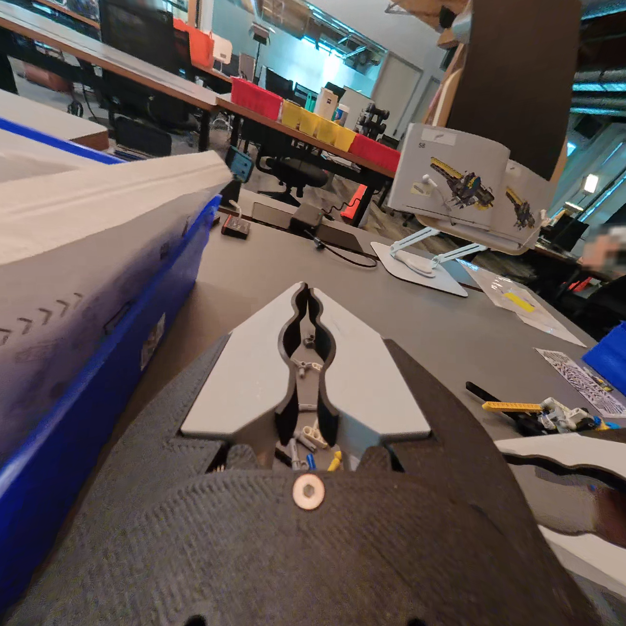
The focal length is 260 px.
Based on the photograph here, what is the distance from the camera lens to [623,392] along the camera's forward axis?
50.9 cm

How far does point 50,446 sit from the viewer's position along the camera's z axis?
0.277 feet

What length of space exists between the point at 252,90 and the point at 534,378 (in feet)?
5.579

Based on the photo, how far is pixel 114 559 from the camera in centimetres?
4.2

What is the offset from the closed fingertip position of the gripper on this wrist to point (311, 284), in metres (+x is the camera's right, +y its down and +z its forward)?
(-0.003, -0.029, 0.253)

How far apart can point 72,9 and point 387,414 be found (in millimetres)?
4749

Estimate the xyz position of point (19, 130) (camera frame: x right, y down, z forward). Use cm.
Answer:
(-24.0, -14.9, 21.4)

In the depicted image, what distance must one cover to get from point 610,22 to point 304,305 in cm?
643.8

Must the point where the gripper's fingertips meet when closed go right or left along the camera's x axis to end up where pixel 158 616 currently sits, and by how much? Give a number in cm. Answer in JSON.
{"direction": "left", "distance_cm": 2.2}

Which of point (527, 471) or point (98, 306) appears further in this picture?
point (527, 471)

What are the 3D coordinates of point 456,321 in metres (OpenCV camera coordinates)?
(0.270, 0.016, 0.494)

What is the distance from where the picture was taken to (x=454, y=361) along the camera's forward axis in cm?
38.6

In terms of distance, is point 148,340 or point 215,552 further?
point 148,340

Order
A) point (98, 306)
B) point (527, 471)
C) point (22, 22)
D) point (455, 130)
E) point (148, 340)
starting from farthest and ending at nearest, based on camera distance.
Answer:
point (22, 22)
point (455, 130)
point (527, 471)
point (148, 340)
point (98, 306)

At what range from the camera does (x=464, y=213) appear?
0.442 metres

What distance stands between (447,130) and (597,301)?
2.548 meters

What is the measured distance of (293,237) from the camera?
517 mm

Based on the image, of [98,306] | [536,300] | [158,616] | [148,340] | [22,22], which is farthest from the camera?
[22,22]

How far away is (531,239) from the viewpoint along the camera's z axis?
0.535 m

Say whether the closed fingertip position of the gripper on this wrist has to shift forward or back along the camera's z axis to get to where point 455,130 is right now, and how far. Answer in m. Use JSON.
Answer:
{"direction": "forward", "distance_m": 0.251}

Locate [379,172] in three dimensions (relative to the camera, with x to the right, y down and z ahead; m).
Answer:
(0.427, -0.898, 1.681)

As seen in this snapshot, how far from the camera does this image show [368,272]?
523 millimetres

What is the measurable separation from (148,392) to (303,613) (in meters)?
0.205

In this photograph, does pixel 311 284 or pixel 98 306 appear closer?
pixel 98 306

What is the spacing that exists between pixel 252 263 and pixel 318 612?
0.384 metres

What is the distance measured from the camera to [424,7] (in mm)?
4958

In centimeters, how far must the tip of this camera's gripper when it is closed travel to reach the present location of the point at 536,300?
94.6
